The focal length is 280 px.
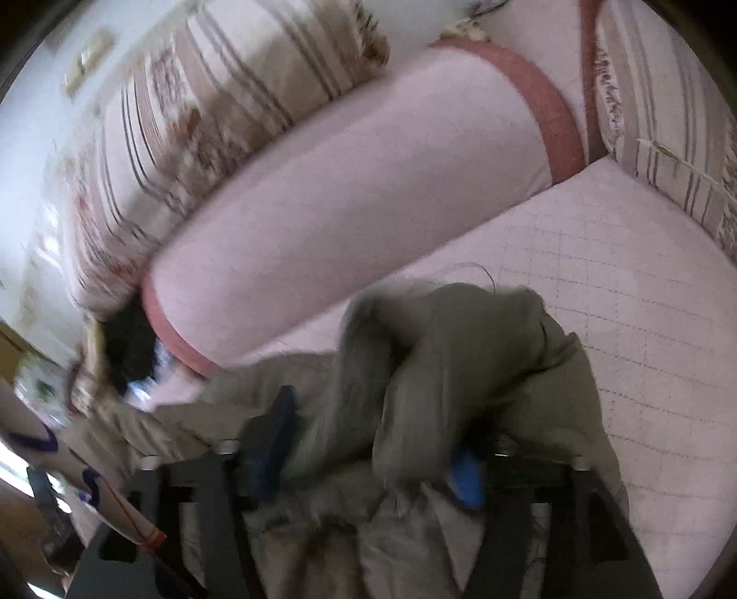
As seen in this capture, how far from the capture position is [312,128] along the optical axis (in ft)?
1.00

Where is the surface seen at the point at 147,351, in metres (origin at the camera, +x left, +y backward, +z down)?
(0.497, -0.505, 0.078)

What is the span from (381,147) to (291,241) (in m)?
0.16

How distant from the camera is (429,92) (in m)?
0.26

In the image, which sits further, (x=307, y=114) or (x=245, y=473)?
(x=307, y=114)

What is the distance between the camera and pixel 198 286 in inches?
14.28

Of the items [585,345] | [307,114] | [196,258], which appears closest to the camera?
[585,345]

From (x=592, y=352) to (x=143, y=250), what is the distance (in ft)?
1.99

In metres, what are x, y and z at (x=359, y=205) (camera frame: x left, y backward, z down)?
(0.006, -0.314, -0.131)

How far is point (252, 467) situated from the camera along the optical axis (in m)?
0.07

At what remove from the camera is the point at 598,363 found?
0.614 feet

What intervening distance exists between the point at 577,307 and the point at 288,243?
33.7 centimetres

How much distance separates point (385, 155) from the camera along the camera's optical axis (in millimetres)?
289

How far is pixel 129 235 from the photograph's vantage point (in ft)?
1.02

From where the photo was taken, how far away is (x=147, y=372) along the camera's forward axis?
1.666 ft

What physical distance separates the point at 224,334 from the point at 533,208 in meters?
0.49

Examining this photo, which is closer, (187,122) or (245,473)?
(245,473)
